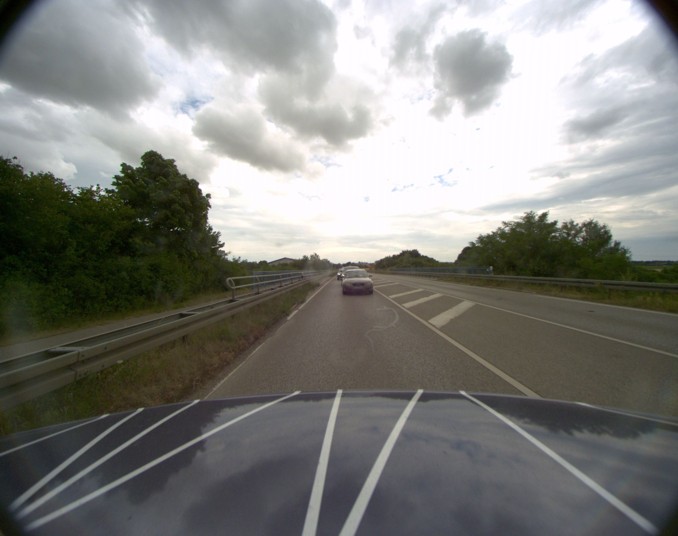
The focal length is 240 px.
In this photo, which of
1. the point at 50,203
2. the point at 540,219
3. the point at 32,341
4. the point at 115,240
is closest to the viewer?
the point at 32,341

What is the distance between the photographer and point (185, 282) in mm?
11086

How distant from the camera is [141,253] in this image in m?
10.8

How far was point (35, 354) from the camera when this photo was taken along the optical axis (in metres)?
5.17

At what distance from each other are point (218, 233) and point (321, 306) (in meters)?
9.27

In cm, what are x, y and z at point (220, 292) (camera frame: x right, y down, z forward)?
(-677, 126, 1344)

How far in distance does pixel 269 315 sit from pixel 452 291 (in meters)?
11.3

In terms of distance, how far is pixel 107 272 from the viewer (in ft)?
28.1

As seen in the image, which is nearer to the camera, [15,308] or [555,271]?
[15,308]

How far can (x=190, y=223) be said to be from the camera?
12.4m

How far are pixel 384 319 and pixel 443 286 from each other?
40.4 ft

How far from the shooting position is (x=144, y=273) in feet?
31.7

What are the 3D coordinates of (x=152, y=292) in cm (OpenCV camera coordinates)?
(-771, 91, 976)

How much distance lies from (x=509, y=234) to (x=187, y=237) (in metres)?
21.5

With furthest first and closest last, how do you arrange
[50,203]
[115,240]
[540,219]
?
1. [540,219]
2. [115,240]
3. [50,203]

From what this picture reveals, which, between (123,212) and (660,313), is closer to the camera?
(660,313)

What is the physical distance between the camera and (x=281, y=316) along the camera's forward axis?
25.6 ft

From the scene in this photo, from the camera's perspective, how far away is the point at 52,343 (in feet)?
19.6

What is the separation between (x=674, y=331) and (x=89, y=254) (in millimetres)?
16938

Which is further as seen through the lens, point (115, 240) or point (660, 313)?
point (115, 240)

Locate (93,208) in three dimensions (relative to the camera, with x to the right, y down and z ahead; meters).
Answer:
(-8.70, -2.17, 8.38)

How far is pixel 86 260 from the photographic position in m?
8.52

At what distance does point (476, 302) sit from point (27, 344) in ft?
46.3
